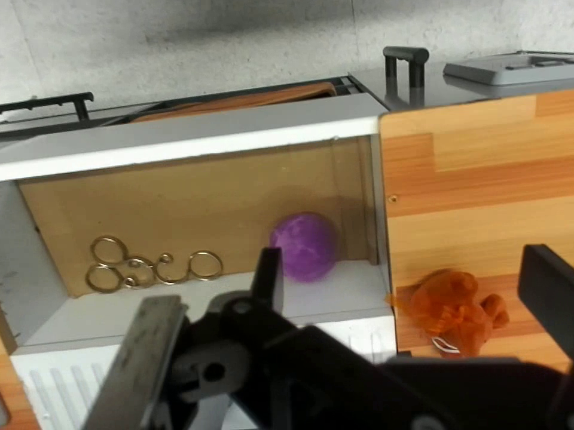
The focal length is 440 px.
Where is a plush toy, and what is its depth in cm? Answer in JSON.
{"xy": [450, 311], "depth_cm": 32.5}
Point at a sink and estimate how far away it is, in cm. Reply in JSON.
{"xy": [182, 149], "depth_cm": 32.7}
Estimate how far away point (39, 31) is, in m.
0.84
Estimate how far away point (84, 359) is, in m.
0.39
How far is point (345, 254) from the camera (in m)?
0.46
